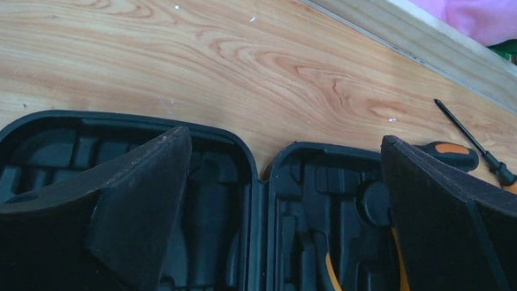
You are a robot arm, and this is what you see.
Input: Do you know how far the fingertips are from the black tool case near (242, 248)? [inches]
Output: 3.7
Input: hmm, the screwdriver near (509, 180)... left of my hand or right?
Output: right
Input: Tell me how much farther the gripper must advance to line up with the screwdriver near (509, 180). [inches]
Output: 3.7
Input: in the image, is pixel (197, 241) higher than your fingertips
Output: no
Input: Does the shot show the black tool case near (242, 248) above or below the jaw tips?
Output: below
